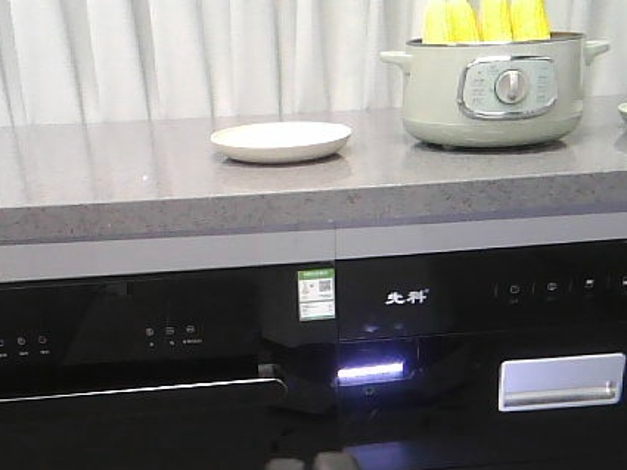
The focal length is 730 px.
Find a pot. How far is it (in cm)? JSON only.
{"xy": [489, 95], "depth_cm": 90.6}
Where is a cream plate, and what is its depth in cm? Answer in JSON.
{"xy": [298, 148], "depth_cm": 93.1}
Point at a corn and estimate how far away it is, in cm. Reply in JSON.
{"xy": [534, 22], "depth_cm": 101.7}
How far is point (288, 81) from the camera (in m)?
1.40
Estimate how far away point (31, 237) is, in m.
0.82
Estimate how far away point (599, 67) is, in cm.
142.0
